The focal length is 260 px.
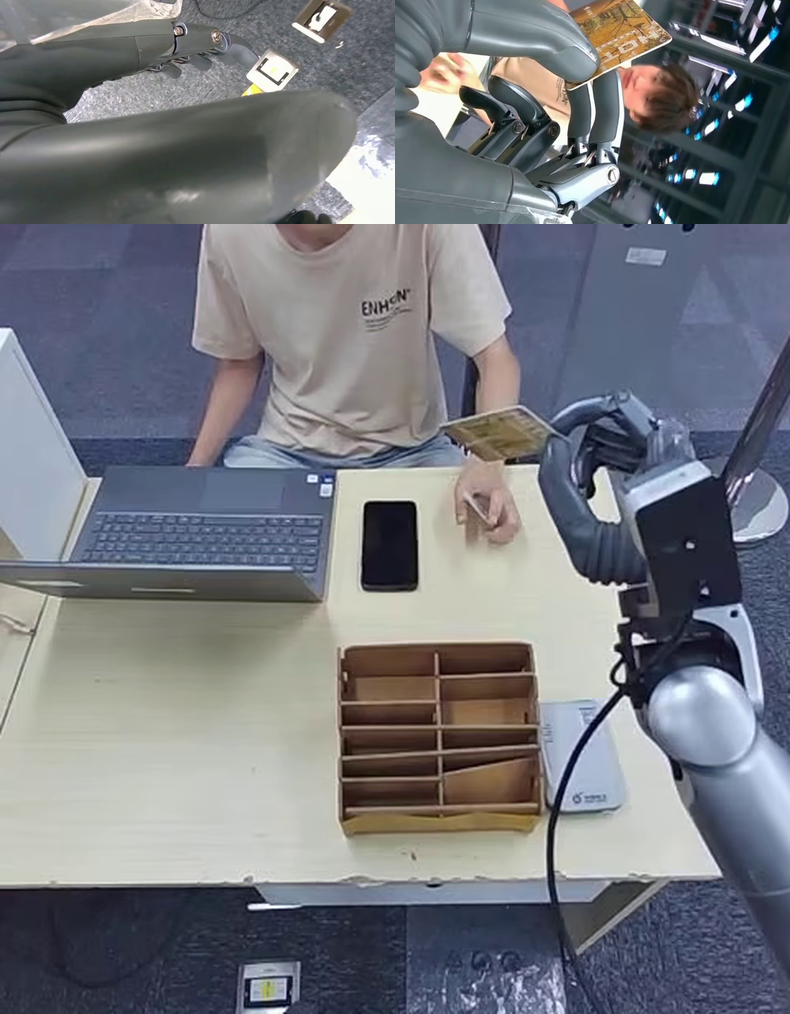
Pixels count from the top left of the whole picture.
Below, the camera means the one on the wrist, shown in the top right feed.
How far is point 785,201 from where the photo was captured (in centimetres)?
265.5

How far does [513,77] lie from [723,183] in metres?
2.909

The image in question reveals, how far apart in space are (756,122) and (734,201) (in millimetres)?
939

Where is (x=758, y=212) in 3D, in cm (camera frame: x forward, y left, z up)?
(275.0, -182.1, -109.9)

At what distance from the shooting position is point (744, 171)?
9.495ft

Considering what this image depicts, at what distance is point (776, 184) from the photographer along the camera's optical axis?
8.942 feet

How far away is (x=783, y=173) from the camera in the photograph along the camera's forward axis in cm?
271.1

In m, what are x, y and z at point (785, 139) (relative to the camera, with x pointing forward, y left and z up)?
(2.754, -2.100, -0.299)

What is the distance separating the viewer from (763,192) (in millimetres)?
2763

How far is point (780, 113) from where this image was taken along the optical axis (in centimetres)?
281.5

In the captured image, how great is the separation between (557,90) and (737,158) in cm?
280.2

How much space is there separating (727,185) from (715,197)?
197 mm

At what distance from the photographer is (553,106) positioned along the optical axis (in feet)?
2.923

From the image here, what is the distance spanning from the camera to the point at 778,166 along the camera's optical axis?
9.006 feet
